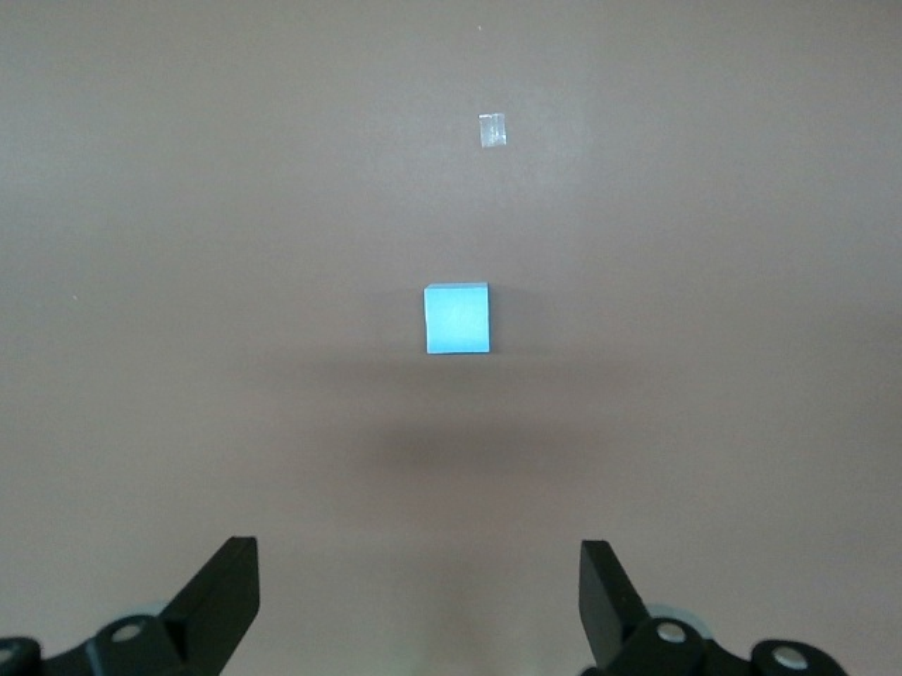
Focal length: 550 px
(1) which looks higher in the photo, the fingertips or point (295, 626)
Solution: The fingertips
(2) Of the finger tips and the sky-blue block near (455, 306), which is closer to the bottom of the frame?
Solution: The finger tips
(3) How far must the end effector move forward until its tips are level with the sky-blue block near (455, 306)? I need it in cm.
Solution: 38.8cm
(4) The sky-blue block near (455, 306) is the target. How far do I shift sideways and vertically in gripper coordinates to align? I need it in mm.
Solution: Right by 10mm and up by 66mm
